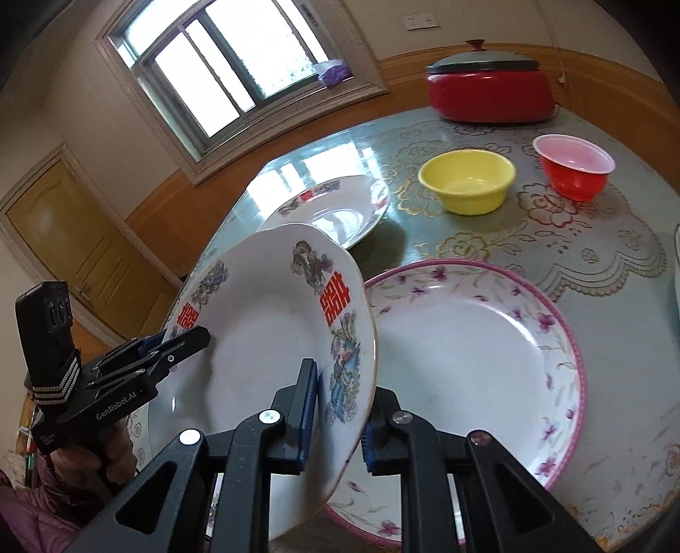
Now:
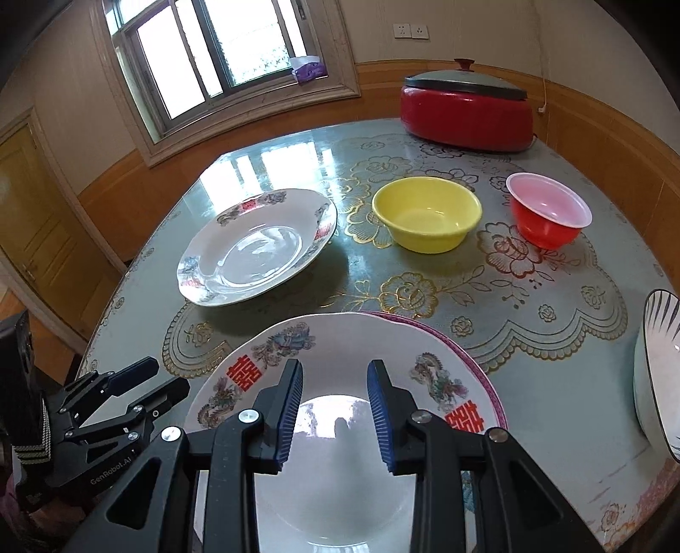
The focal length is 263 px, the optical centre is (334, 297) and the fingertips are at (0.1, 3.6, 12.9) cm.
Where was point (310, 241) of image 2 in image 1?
[369, 215]
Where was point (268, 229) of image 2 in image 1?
[328, 213]
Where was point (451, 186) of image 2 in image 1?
[485, 155]
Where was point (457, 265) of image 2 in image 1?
[503, 222]
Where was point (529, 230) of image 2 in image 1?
[562, 185]
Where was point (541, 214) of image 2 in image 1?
[568, 166]
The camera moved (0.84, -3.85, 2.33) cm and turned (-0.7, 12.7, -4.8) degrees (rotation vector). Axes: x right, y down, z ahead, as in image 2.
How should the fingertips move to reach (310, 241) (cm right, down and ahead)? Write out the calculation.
Match in image 1: (369, 215)
Lens distortion: too large to triangulate
Depth by eye: about 27.3 cm
Right of the camera = (x - centre x) * depth / focal length = (310 - 334) * 27.3 / 263 = -2.5 cm
Down from the camera = (y - centre y) * depth / focal length = (241 - 297) * 27.3 / 263 = -5.8 cm
Offset = (right, down, depth) - fingertips = (-2.5, -5.8, 27.3) - (0.1, 3.6, 12.9) = (-2.6, -9.4, 14.4) cm
Would the fingertips close on that exact spot? no
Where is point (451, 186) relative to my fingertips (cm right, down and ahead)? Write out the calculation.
Match in image 1: (485, 155)
Lens distortion: too large to triangulate
Depth by eye: about 26.7 cm
Right of the camera: about 13.7 cm
Down from the camera: about -13.0 cm
Offset = (right, down, depth) - fingertips = (13.7, -13.0, 26.7) - (0.1, 3.6, 12.9) = (13.6, -16.6, 13.8) cm
Would the fingertips close on that exact spot? no
